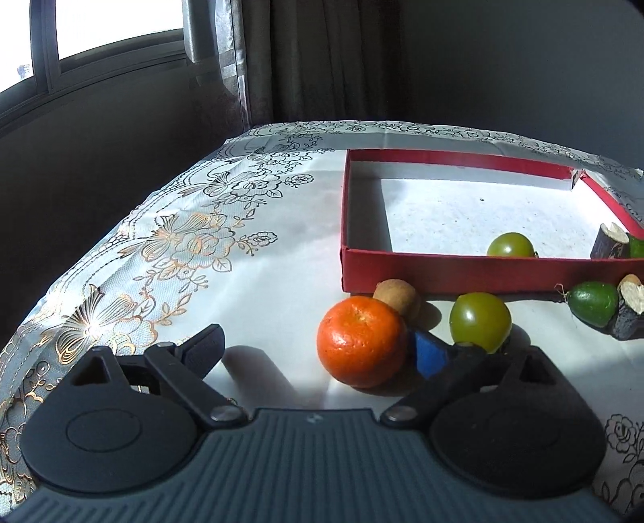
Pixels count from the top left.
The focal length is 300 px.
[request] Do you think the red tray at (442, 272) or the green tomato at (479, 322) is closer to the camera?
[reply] It looks like the green tomato is nearer.
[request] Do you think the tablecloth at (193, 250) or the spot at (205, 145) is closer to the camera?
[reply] It looks like the tablecloth at (193, 250) is nearer.
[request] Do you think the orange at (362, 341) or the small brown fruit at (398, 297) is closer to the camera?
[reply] It looks like the orange is nearer.
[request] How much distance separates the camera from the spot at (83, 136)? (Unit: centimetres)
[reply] I'd estimate 48.5 cm.
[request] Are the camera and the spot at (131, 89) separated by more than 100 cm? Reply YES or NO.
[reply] NO.
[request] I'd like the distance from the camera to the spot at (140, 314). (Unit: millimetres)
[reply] Close to 181 mm.
